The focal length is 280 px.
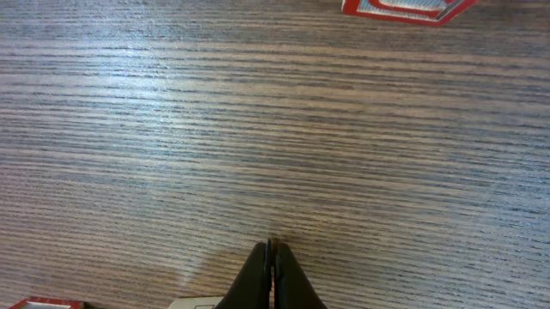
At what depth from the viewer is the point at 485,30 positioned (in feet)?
0.269

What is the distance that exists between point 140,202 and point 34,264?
0.199 ft

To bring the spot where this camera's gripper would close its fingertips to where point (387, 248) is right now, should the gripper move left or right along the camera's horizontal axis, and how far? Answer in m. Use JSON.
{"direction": "right", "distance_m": 0.039}

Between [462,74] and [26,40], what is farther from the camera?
[26,40]

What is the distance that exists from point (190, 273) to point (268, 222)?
0.125 ft

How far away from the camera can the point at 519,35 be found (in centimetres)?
8.1

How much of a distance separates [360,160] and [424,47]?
0.130 feet

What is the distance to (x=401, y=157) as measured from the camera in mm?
90

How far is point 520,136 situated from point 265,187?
81mm

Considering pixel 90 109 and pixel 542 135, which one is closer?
pixel 542 135

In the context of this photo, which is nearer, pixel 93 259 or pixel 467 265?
pixel 467 265

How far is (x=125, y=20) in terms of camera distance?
0.099 metres

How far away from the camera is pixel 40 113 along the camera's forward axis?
11.0cm

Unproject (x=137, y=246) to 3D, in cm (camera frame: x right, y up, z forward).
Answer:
(-5.4, -3.7, 11.0)

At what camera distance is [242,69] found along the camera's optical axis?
0.095 m

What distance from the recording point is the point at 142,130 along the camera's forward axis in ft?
0.340

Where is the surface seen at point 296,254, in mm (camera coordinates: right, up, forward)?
(9, -36, 100)

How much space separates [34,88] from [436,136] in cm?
14.9

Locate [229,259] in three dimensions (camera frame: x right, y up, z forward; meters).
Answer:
(-0.016, -0.040, 0.104)

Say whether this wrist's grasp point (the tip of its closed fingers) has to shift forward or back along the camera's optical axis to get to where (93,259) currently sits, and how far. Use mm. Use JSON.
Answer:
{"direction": "forward", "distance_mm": 20}

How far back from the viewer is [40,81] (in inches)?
4.26

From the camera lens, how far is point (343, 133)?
0.092m

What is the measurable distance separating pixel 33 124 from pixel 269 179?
0.098 metres

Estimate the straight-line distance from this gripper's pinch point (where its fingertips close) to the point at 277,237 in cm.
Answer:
0.8

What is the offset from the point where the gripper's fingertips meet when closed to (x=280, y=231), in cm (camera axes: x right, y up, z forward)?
(0.3, 0.7, 0.5)
